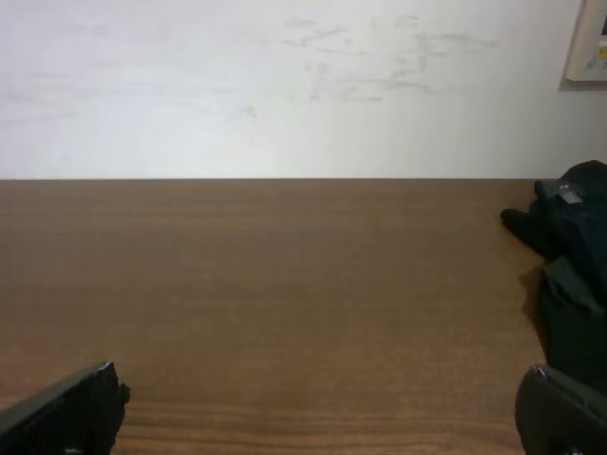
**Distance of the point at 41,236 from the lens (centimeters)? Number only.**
50.0

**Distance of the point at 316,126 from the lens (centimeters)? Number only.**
59.7

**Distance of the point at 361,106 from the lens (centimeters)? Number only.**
58.2

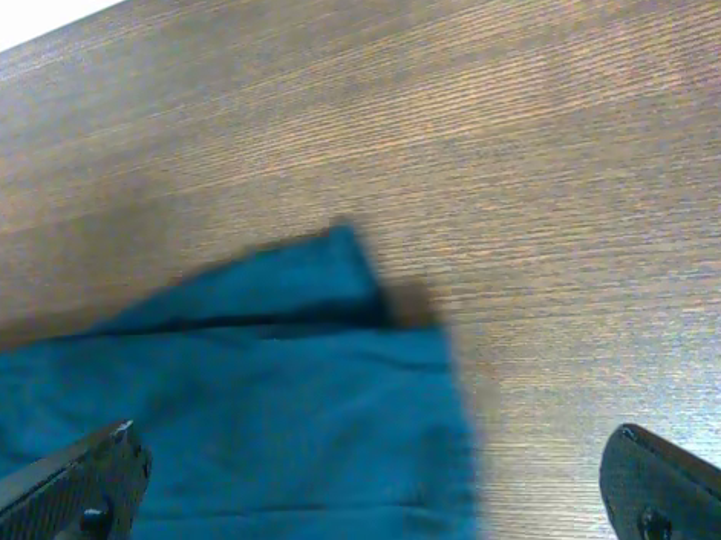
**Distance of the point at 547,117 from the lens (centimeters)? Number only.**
25.5

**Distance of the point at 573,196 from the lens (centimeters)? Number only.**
25.1

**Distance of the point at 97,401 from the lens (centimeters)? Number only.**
35.9

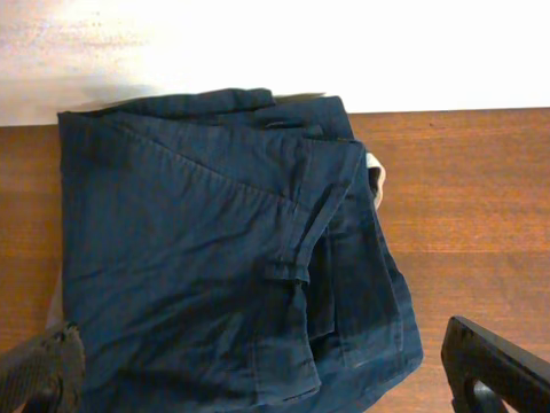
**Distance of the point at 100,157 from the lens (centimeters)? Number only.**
31.1

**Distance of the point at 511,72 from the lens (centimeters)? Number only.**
34.2

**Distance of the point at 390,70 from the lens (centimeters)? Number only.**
33.7

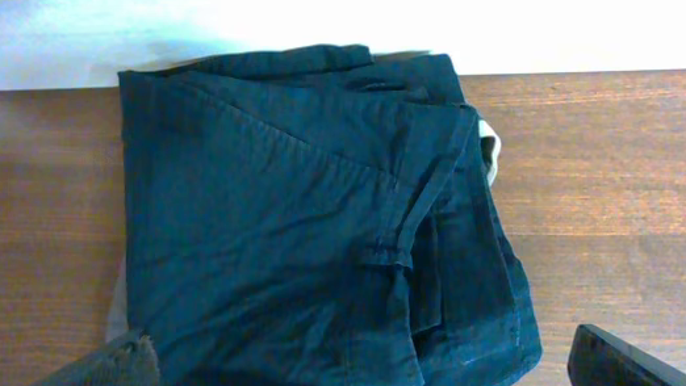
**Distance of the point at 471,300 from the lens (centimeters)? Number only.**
25.1

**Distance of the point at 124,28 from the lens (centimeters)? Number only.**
34.8

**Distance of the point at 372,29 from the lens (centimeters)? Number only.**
33.7

